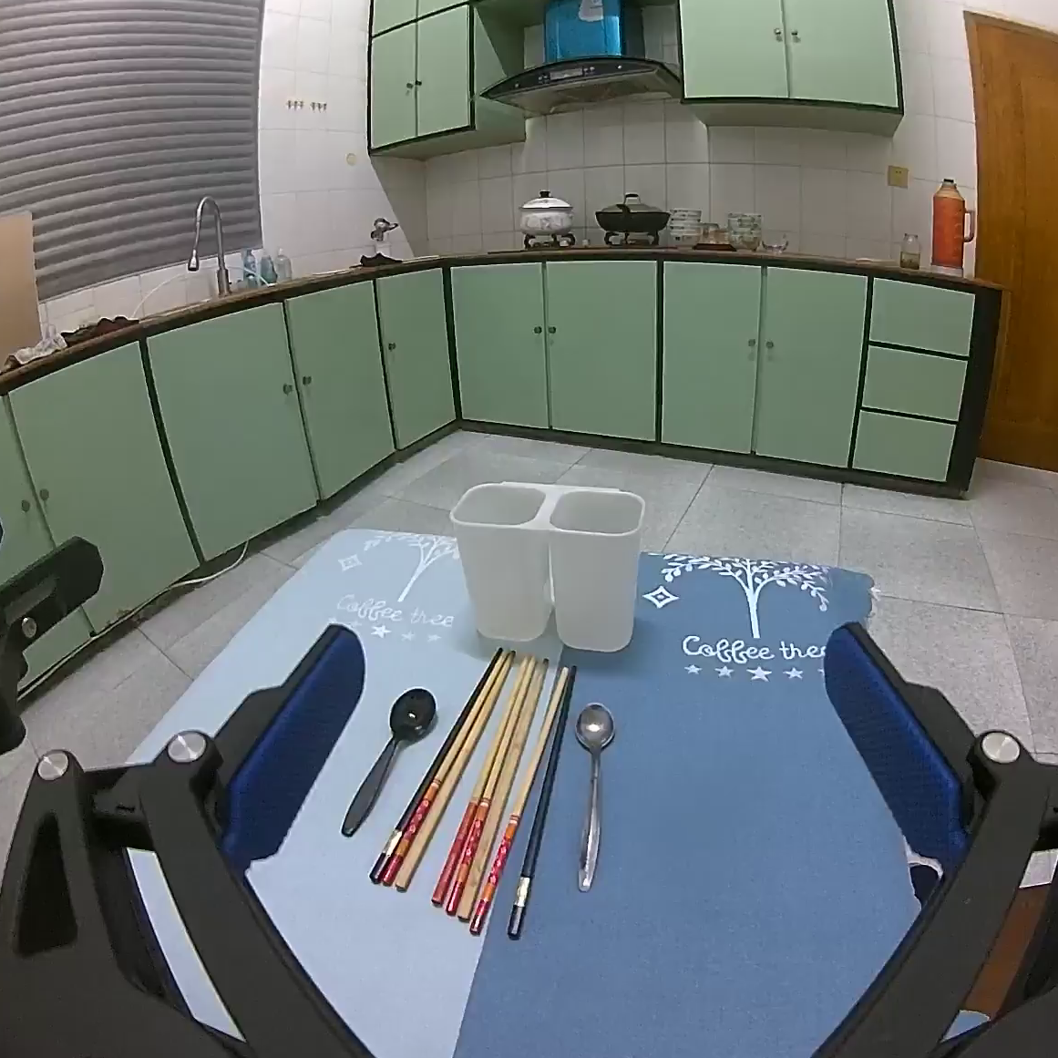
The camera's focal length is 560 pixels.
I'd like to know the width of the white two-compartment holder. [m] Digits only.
0.143
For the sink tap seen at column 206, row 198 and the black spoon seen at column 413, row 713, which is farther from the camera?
sink tap
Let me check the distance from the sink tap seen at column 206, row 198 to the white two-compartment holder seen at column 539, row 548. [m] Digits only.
1.866
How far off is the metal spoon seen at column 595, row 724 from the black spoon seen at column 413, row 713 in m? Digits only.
0.138
